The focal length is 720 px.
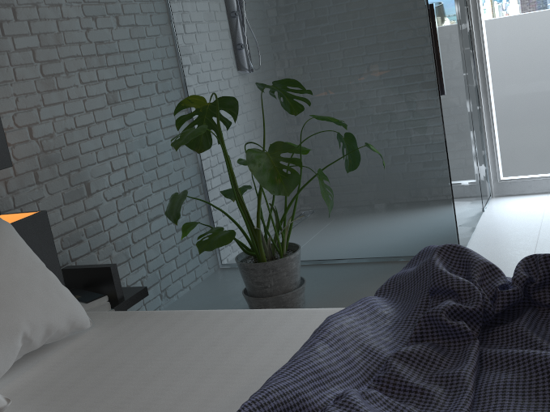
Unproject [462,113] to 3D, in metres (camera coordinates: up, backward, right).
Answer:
(0.52, -3.94, 1.05)

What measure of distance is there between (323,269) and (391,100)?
97cm

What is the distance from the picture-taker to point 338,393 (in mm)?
1289

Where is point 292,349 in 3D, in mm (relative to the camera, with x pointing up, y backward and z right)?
(-366, -1843, 44)

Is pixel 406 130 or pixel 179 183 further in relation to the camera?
pixel 179 183

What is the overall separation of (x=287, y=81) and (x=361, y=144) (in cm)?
66

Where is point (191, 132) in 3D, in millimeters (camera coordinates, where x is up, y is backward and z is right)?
(298, -2896, -335)

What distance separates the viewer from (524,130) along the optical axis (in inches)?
177

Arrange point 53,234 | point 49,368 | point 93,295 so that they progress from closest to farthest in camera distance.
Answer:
point 49,368
point 93,295
point 53,234

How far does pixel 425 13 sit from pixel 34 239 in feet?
6.65

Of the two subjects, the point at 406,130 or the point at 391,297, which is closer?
the point at 391,297

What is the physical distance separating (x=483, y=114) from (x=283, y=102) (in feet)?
5.67

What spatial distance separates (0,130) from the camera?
254 centimetres

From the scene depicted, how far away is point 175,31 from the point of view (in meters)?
3.90

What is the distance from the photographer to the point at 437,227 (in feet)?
11.8

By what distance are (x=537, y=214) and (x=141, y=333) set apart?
272 centimetres

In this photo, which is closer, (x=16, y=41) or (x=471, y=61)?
(x=16, y=41)

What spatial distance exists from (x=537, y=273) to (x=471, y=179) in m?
2.56

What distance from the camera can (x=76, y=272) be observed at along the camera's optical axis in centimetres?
299

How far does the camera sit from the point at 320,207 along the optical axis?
3.83 meters

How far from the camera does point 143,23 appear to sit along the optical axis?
12.0ft

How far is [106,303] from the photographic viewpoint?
2781 millimetres

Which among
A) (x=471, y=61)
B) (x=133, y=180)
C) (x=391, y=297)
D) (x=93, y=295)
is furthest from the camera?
(x=471, y=61)
